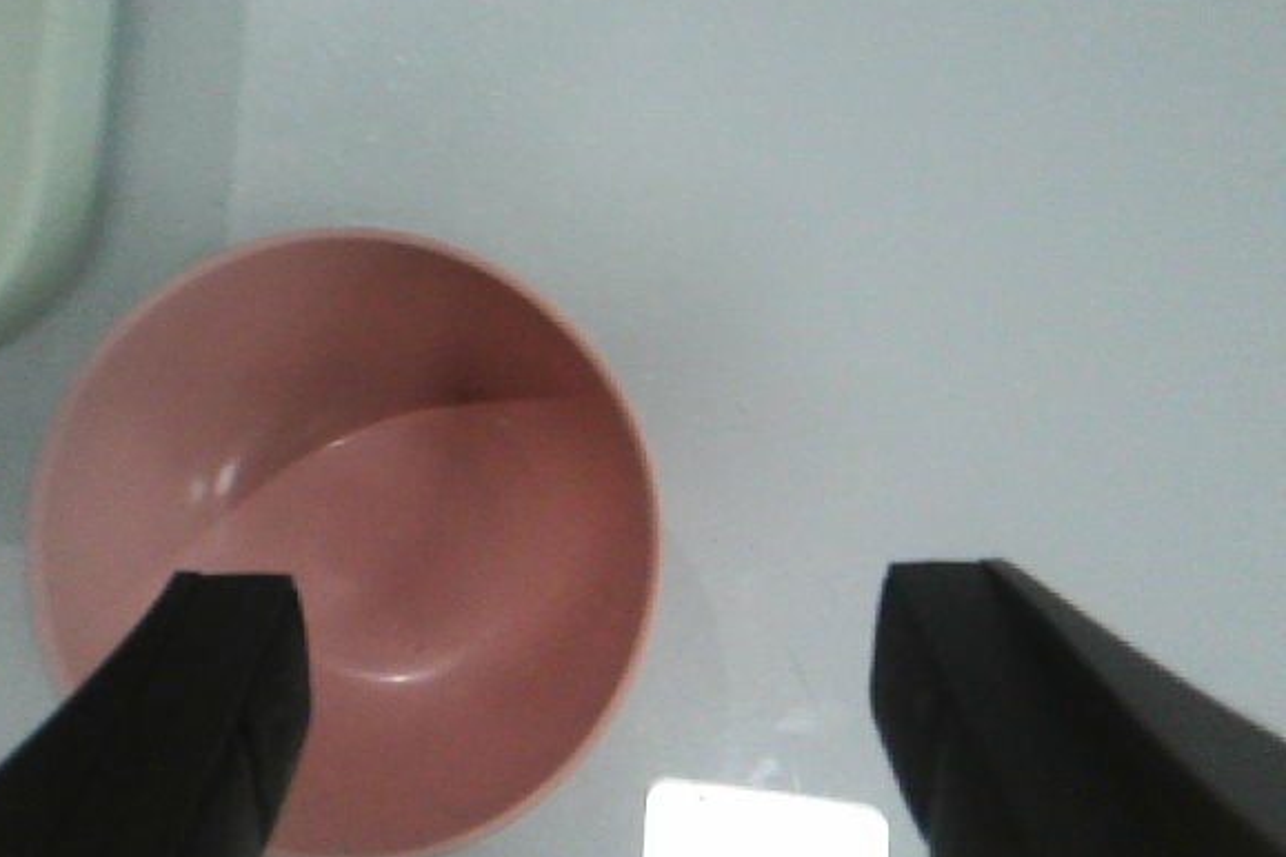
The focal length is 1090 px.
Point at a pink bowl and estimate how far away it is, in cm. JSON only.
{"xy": [356, 414], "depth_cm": 28.1}
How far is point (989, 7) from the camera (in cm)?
31.1
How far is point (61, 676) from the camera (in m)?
0.231
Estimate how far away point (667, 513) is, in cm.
29.1
